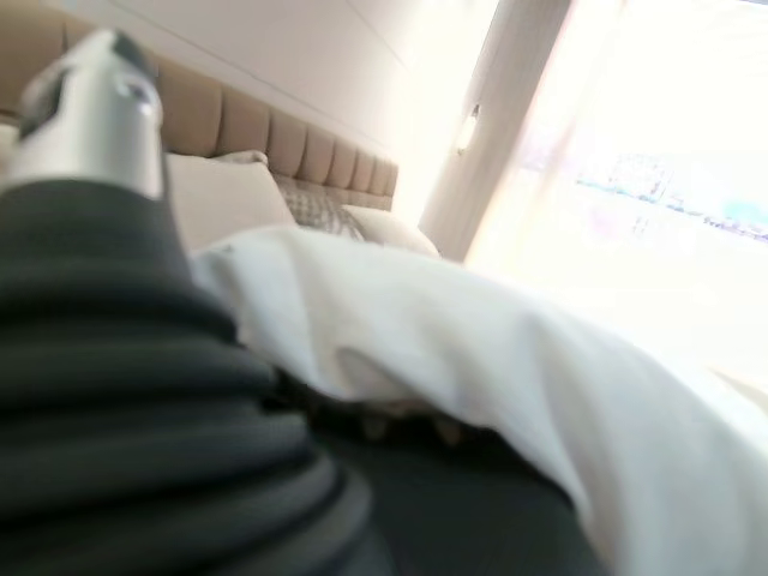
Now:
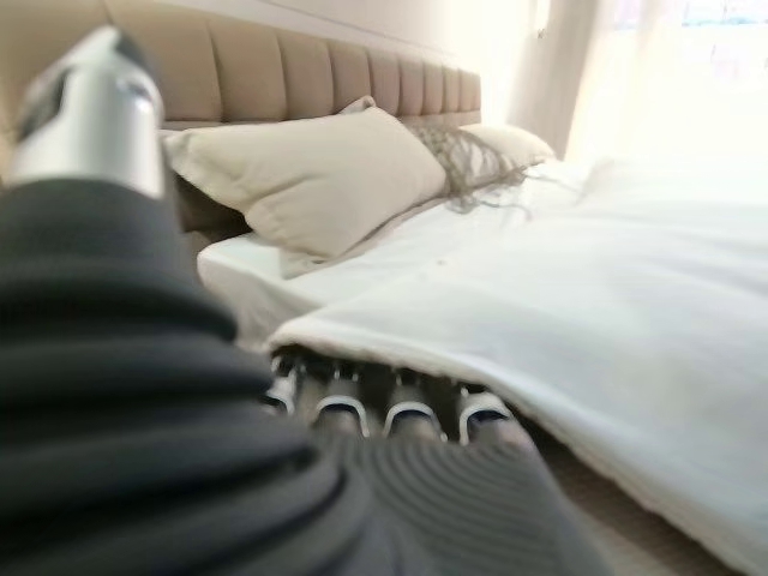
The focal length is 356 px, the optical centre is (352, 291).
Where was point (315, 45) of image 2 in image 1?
[207, 86]
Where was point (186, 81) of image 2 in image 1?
[21, 73]
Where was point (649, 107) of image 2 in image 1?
[536, 240]
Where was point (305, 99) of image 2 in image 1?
[179, 132]
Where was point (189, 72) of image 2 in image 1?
[27, 66]
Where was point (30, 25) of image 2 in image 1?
out of view
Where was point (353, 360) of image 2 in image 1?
out of view
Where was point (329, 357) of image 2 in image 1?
out of view
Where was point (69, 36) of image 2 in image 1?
out of view
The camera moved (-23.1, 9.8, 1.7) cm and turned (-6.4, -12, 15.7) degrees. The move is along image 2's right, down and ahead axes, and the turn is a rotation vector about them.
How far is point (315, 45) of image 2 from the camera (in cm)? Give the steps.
Match in image 1: (207, 86)
Lens distortion: small
Corrected for the turn = (207, 86) rotated by (6.4, 12, -15.7) degrees = (228, 86)
Disparity in x = 228 - 315 = -87 px
Pixels from centre = 228 - 352 = -124 px
Depth = (focal length * move right - pixels from centre * move ahead) / disparity = (356 * (-23.1) - (-124) * 1.7) / (-87) = (-8223.6 - (-210.8)) / (-87) = -8012.8 / (-87) = 92.1 cm
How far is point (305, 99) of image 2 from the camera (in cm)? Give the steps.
Match in image 1: (179, 132)
Lens distortion: small
Corrected for the turn = (179, 132) rotated by (6.4, 12, -15.7) degrees = (218, 141)
Disparity in x = 218 - 305 = -87 px
Pixels from centre = 218 - 352 = -134 px
Depth = (focal length * move right - pixels from centre * move ahead) / disparity = (356 * (-23.1) - (-134) * 1.7) / (-87) = (-8223.6 - (-227.8)) / (-87) = -7995.8 / (-87) = 91.9 cm
